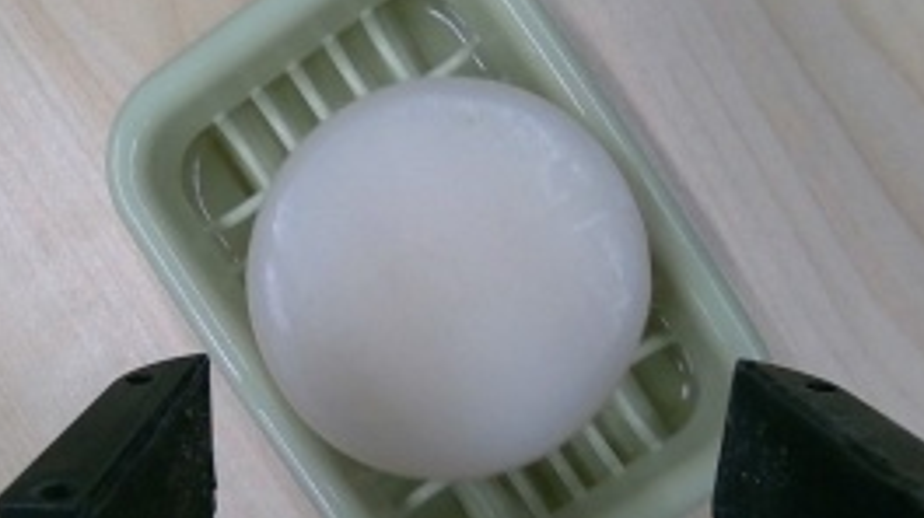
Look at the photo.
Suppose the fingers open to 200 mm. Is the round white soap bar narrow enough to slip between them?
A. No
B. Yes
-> B.
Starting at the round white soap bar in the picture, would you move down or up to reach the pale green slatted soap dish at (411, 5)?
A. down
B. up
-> B.
